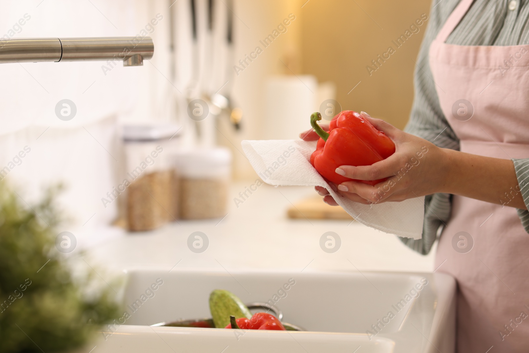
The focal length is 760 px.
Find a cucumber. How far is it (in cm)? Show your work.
Position in the image: (226, 307)
Edge pixels: (209, 301), (251, 317)
Span in the image = √((251 - 209)² + (317 - 301)²) = 45 px
True span ≈ 4.6 cm
Depth = focal length · true span / span in the image = 760 · 4.6 / 45 = 77.7 cm
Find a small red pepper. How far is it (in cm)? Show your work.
Position in the image: (348, 146)
Edge pixels: (316, 147), (394, 144)
Span in the image = √((394 - 316)² + (147 - 144)²) = 78 px
True span ≈ 7.4 cm
Depth = focal length · true span / span in the image = 760 · 7.4 / 78 = 72.1 cm
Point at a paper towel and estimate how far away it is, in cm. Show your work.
Position in the image: (303, 173)
Edge pixels: (241, 143), (422, 230)
Span in the image = √((422 - 241)² + (230 - 143)²) = 201 px
True span ≈ 19.6 cm
Depth = focal length · true span / span in the image = 760 · 19.6 / 201 = 74.1 cm
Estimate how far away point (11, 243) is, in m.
0.389
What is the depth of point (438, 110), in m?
0.883
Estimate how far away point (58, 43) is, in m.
0.621
